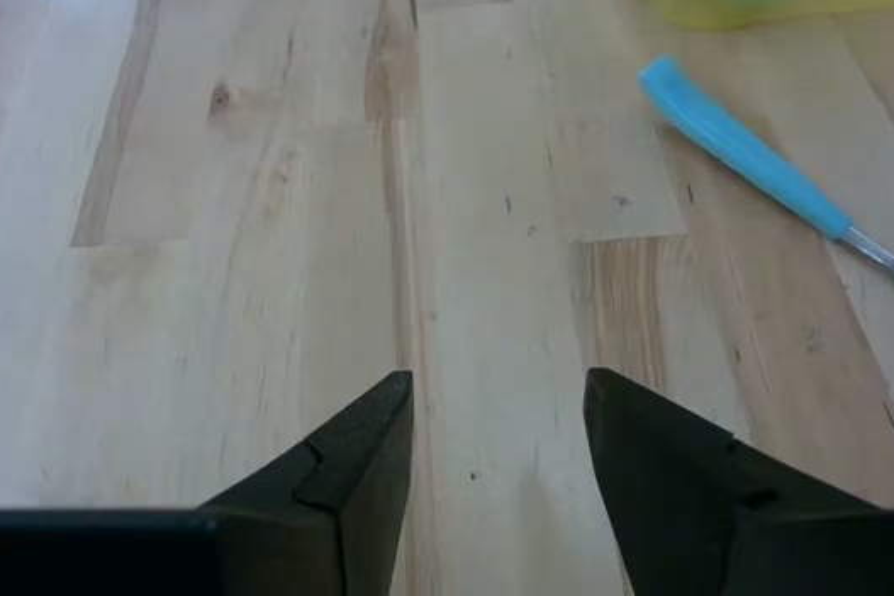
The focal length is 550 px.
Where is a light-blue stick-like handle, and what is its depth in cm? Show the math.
Position in the image: (689, 109)
Opposite edges: (646, 69), (838, 236)
Apparent size = √((838 - 646)² + (236 - 69)²) = 254 px
Actual size ≈ 8.6 cm
Depth = focal length × actual size / apparent size = 550 × 8.6 / 254 = 18.6 cm
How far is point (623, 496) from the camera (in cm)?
8.7
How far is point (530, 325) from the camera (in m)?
0.174
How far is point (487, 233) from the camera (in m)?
0.190
